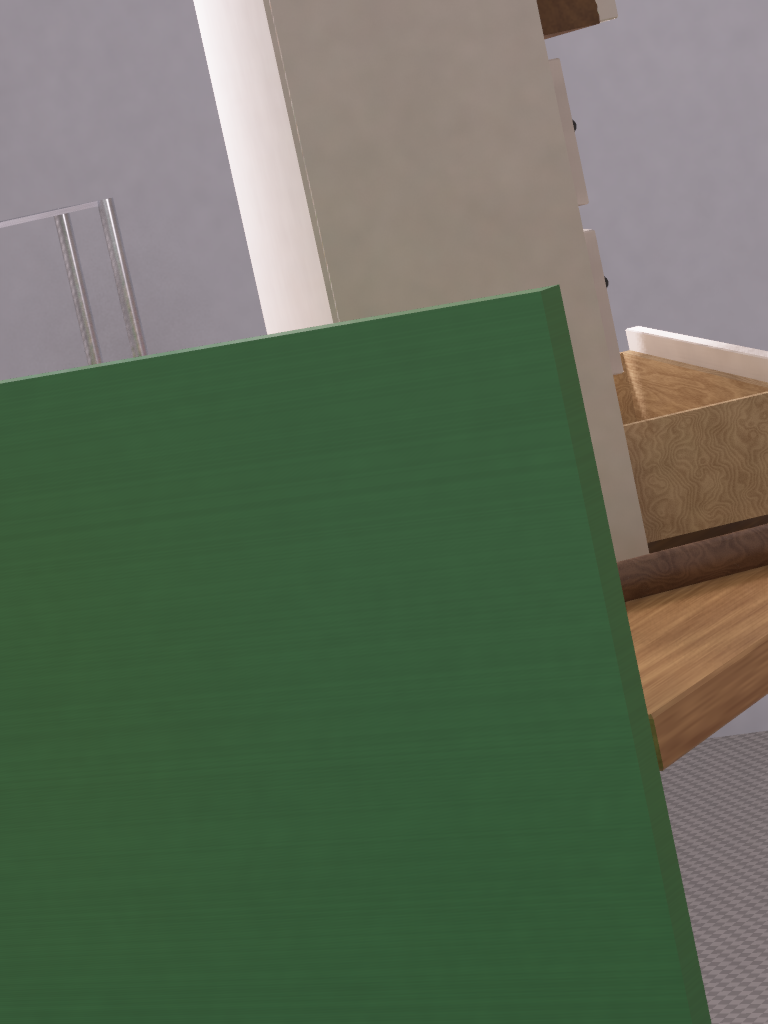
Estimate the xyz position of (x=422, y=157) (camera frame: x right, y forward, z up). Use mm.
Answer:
(24, 1758, 223)

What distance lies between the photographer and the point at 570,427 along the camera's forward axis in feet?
4.413

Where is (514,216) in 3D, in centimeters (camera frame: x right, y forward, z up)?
(8.3, 177.0, 18.7)

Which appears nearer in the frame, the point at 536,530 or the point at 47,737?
the point at 536,530

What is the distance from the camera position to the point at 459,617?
55.11 inches

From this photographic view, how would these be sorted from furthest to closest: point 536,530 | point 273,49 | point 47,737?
point 273,49 → point 47,737 → point 536,530

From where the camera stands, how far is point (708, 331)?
4835 millimetres

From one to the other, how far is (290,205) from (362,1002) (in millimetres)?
598

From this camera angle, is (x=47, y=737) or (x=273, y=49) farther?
(x=273, y=49)

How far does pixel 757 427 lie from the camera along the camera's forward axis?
1830 millimetres

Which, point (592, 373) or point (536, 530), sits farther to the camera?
point (592, 373)

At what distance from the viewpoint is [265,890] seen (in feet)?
4.927

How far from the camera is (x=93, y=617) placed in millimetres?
1518

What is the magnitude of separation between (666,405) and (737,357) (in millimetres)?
221

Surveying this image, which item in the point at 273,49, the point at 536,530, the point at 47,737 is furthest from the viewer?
the point at 273,49

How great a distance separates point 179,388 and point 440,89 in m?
0.388

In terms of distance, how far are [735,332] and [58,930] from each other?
3.378 metres

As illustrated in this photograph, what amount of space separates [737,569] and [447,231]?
281mm

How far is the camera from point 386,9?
68.67 inches

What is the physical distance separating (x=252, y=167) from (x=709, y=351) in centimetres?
36.2

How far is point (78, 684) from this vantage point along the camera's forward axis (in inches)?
60.41

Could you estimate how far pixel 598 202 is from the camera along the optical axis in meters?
4.848

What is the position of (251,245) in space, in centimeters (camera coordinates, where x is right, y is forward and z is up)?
(-10.5, 221.6, 21.1)
